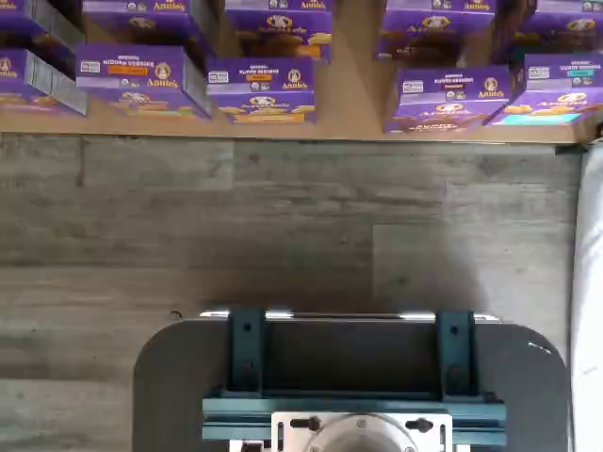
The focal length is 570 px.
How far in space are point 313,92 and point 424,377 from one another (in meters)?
0.38

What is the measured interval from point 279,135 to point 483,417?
20.93 inches

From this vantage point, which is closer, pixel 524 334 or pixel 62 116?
pixel 524 334

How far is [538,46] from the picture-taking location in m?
0.78

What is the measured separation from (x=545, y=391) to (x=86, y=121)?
786 mm

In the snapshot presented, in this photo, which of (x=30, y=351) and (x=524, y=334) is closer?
(x=524, y=334)

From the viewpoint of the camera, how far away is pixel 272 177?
3.249 ft

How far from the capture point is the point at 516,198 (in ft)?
3.19

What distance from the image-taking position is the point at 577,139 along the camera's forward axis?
907 mm

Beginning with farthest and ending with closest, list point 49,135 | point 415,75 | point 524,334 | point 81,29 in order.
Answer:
point 49,135 → point 81,29 → point 415,75 → point 524,334

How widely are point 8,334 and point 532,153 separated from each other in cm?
96.5

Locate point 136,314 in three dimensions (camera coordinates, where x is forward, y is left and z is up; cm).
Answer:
(100.4, 30.5, -13.9)

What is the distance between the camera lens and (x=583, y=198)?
951mm

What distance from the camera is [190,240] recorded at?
99.8 centimetres

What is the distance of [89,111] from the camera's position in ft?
3.07

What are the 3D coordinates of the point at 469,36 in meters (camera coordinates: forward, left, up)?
(0.785, -0.220, 0.275)

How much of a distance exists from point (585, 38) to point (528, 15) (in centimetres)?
10.5

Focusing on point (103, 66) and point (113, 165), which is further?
point (113, 165)

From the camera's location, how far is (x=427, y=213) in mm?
979

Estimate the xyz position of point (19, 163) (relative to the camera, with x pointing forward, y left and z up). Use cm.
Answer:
(100.8, 51.1, 12.8)

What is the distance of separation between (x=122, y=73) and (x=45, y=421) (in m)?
0.65

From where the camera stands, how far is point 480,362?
2.080 ft

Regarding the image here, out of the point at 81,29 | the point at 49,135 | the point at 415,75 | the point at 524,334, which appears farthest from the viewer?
the point at 49,135
